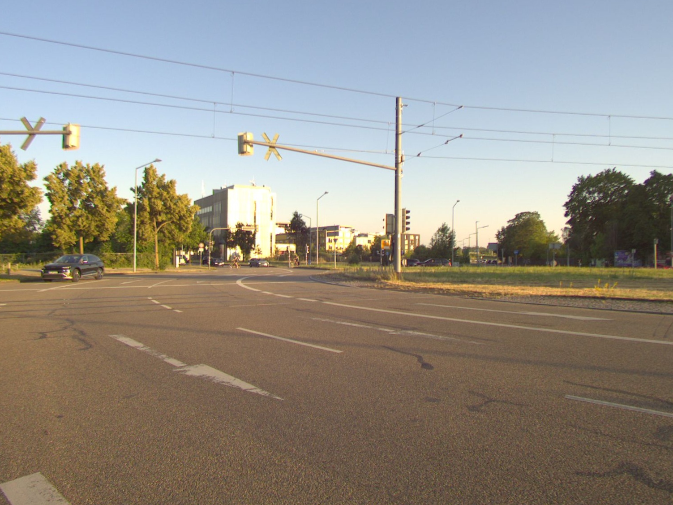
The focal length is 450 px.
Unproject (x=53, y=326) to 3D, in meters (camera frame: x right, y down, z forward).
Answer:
(-5.86, 1.49, 8.87)

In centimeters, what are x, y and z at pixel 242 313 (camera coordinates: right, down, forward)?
(-232, 146, 1088)

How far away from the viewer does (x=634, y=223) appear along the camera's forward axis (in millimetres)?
75656

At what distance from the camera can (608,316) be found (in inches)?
423

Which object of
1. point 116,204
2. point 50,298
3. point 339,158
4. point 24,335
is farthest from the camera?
point 116,204

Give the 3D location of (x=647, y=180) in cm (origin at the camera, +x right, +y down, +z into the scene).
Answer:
(4977, -1127, 7570)

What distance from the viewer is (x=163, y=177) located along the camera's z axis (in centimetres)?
4453

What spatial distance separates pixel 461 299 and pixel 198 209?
38.7 metres

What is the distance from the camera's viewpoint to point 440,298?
14450 mm

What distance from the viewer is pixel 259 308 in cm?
1200

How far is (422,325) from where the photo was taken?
9.32m

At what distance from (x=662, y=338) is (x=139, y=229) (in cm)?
4575

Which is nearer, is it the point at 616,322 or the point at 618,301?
the point at 616,322

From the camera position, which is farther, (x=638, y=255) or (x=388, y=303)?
(x=638, y=255)

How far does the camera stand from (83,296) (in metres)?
15.8

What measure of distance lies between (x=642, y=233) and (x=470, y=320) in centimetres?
7825

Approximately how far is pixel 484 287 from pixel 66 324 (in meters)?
15.9

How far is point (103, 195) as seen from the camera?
35.7m

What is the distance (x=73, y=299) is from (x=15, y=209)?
16540 mm

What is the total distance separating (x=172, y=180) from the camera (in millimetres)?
44674

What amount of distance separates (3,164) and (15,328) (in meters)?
22.2

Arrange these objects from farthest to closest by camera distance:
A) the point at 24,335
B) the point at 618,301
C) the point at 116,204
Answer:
the point at 116,204 > the point at 618,301 > the point at 24,335

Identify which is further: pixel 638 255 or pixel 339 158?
pixel 638 255
